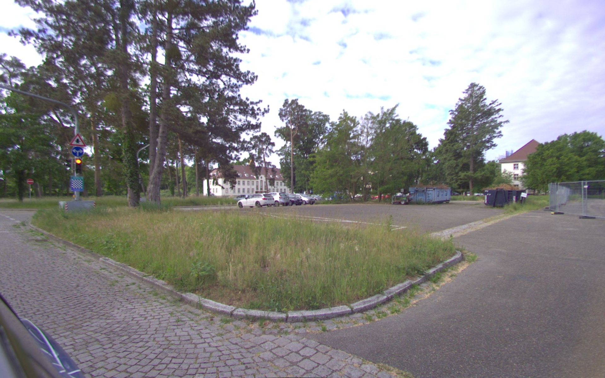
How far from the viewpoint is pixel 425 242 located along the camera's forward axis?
7609 millimetres

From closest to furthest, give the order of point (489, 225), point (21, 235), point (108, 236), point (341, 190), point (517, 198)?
1. point (108, 236)
2. point (21, 235)
3. point (489, 225)
4. point (517, 198)
5. point (341, 190)

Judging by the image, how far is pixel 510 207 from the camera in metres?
24.7

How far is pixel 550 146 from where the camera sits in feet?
210

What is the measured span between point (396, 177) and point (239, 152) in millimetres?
16024

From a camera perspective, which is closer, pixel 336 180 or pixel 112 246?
pixel 112 246

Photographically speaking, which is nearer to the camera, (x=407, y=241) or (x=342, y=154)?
(x=407, y=241)

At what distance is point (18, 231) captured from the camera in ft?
45.6

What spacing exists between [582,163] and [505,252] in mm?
88132

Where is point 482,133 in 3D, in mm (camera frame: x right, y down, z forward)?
(45772, -13228, 77929)

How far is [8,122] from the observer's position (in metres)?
39.6

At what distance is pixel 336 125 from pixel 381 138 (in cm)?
569

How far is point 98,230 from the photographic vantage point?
9611mm

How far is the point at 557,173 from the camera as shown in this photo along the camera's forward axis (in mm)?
60304

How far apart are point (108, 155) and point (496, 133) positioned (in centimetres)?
8465

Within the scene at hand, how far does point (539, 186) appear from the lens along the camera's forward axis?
218 ft

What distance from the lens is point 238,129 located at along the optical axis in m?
24.3

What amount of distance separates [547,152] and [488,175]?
1621 cm

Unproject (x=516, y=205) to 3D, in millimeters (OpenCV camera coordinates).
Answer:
(17347, 1371, 24977)

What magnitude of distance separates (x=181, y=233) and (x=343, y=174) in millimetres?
28309

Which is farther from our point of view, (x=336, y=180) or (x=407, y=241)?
(x=336, y=180)

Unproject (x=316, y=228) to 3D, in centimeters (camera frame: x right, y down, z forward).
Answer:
(48, 100, 793)

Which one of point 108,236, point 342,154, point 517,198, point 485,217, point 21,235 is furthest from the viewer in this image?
point 342,154
